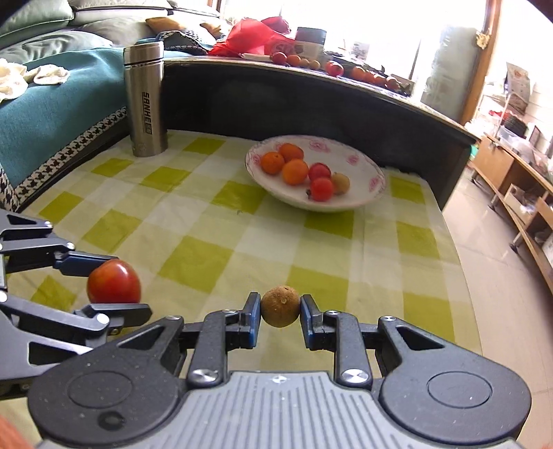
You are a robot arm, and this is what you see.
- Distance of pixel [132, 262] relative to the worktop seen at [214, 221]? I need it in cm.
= 10.0
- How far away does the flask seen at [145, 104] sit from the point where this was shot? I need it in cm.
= 30.8
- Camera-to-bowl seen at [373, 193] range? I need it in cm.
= 30.0
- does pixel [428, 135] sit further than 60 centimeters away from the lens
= No
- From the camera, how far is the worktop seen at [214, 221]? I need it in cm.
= 27.5
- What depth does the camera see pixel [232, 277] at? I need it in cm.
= 22.4
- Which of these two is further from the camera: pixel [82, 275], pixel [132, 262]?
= pixel [132, 262]
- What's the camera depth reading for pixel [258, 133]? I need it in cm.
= 42.2
